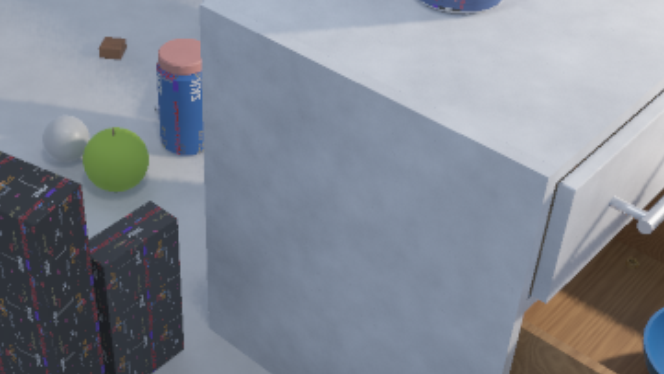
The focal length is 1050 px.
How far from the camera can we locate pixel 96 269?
2.891 ft

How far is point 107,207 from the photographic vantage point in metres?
1.191

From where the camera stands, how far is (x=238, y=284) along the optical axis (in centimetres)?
98.0

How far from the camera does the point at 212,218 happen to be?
955 millimetres

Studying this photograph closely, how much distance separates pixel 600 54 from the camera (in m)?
0.790
